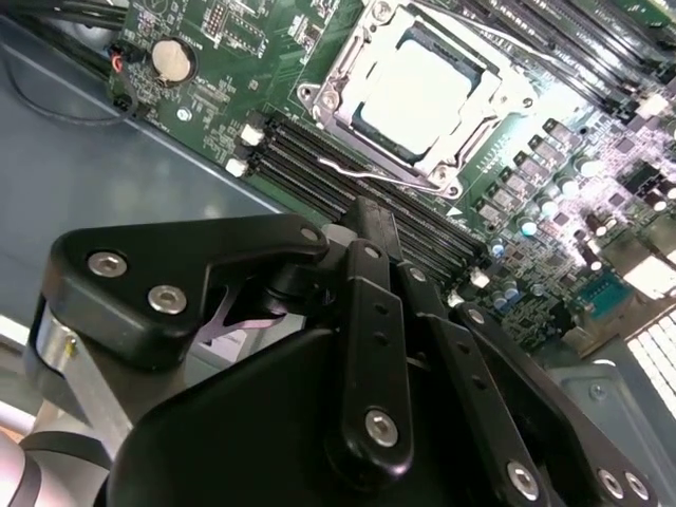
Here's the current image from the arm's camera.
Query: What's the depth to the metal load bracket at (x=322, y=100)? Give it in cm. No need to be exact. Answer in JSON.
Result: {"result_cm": 21}
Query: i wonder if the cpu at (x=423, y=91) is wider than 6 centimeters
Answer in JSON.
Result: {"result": false}
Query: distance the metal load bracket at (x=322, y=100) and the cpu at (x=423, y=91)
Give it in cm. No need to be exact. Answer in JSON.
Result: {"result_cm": 5}
